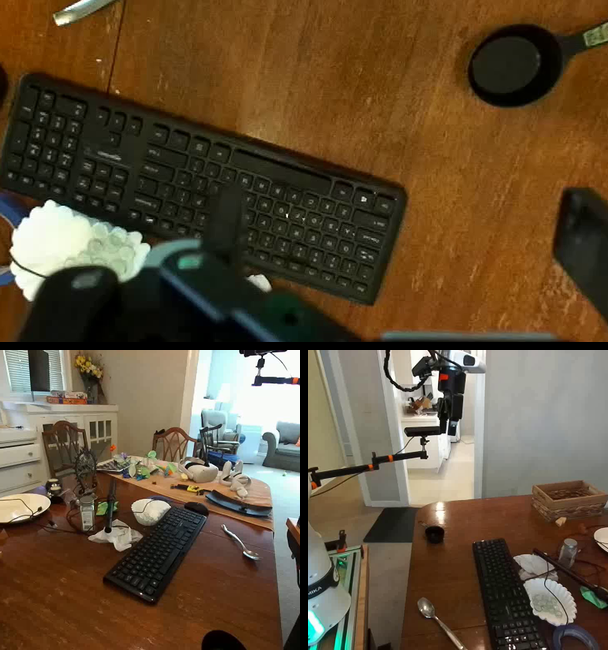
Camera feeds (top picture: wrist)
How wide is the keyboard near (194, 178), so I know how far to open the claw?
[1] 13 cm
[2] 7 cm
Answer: 1
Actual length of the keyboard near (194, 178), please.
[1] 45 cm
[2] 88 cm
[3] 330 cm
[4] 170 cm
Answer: 1
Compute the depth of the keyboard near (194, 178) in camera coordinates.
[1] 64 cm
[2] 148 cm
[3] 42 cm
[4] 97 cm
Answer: 1
